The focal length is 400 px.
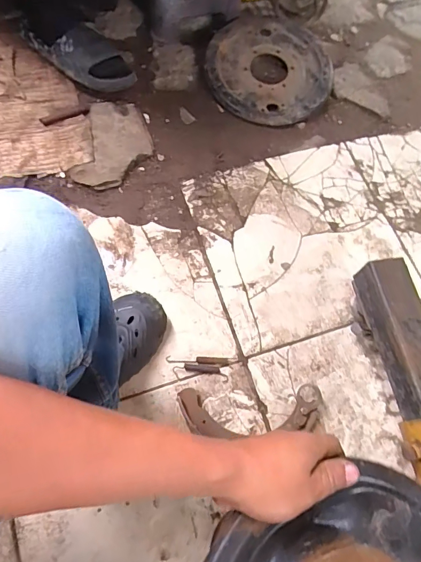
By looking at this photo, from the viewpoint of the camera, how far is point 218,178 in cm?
85.2

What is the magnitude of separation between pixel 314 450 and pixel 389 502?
97 mm

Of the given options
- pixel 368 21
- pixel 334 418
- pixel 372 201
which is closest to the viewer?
pixel 334 418

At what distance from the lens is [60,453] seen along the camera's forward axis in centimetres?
23.7

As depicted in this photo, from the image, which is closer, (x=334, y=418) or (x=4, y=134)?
(x=334, y=418)

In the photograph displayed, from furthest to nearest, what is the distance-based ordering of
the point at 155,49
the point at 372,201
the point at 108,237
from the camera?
the point at 155,49
the point at 372,201
the point at 108,237

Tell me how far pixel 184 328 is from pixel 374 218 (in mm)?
468

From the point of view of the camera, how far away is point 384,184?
0.88 m

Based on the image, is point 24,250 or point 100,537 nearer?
point 24,250

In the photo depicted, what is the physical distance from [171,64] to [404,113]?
1.834 feet

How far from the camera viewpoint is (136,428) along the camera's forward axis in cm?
28.3

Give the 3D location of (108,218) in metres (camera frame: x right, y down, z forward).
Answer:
(-0.202, -0.124, 0.794)

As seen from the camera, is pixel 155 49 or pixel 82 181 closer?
pixel 82 181

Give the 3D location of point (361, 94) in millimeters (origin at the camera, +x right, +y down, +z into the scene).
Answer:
(355, -438, 946)

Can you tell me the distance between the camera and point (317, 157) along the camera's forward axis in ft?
2.91

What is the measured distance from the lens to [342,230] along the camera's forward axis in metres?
0.83

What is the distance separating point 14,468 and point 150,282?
52.2 cm

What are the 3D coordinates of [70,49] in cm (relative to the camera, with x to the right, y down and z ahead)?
(-28.6, -47.4, 82.5)

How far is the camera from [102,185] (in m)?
0.81

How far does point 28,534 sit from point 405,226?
86.2 cm

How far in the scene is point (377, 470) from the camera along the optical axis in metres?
0.36

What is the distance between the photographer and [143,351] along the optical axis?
658mm

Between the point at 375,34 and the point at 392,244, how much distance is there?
1.971 feet
